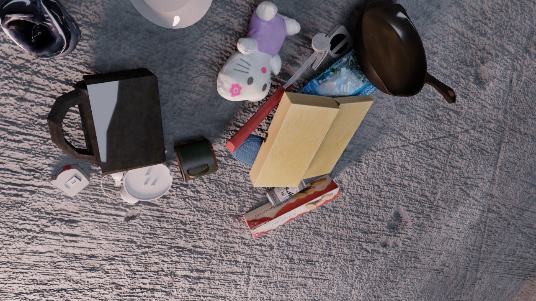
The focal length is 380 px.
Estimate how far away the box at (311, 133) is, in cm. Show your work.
Edges: (253, 185), (372, 99)
Real size ≈ 34.9 cm
Apparent size = √((372 − 253)² + (185 − 99)²) = 147 px
Depth = focal length × real size / apparent size = 380 × 34.9 / 147 = 90.2 cm
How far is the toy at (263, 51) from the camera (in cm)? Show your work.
Edges: (276, 6), (223, 98)
Real size ≈ 22.1 cm
Apparent size = √((276 − 223)² + (98 − 6)²) = 106 px
Depth = focal length × real size / apparent size = 380 × 22.1 / 106 = 79.2 cm
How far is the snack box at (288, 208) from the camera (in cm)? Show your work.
Edges: (248, 226), (336, 183)
Real size ≈ 27.6 cm
Apparent size = √((336 − 248)² + (226 − 183)²) = 98 px
Depth = focal length × real size / apparent size = 380 × 27.6 / 98 = 107.0 cm
